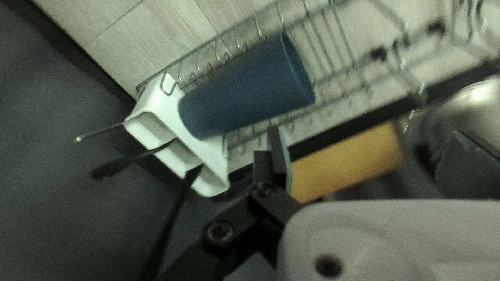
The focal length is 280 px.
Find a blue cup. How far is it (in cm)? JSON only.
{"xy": [259, 88], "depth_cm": 28.8}
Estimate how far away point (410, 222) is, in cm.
7.5
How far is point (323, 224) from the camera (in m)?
0.07
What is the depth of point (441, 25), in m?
0.34
